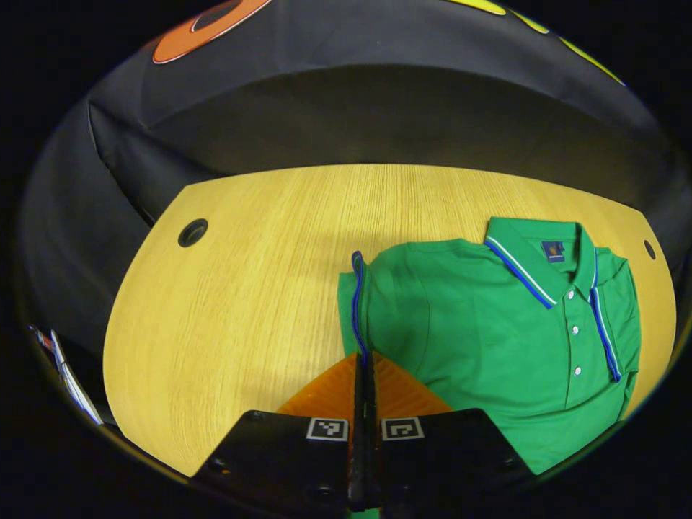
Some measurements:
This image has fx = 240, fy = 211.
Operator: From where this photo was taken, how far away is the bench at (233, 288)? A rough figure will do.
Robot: 20 centimetres
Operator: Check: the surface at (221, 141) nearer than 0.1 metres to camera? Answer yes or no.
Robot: no
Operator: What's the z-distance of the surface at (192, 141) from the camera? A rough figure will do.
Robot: 26 centimetres
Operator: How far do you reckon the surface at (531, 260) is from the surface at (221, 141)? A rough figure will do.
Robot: 43 centimetres
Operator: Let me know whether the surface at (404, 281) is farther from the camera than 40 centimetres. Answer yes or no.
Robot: no
